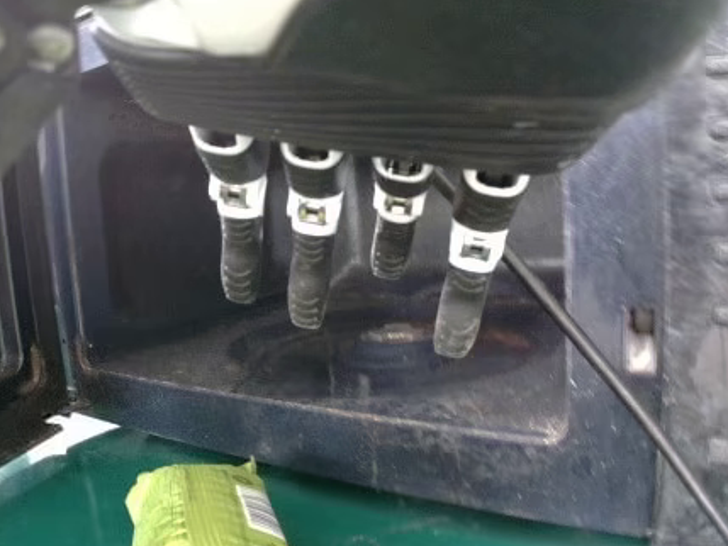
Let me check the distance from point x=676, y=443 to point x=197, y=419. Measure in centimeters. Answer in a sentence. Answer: A string stretched from point x=676, y=443 to point x=197, y=419 would measure 24.2 cm.
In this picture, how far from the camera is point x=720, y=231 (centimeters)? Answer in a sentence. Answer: Point x=720, y=231 appears at a camera distance of 16.1 cm.
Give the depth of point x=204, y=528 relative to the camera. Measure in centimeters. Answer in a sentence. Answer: The range from the camera to point x=204, y=528 is 17.4 cm.
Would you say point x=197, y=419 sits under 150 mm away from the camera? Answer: No
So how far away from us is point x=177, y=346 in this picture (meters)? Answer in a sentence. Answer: Point x=177, y=346 has a depth from the camera of 0.419 m.
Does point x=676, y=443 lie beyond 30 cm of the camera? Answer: No
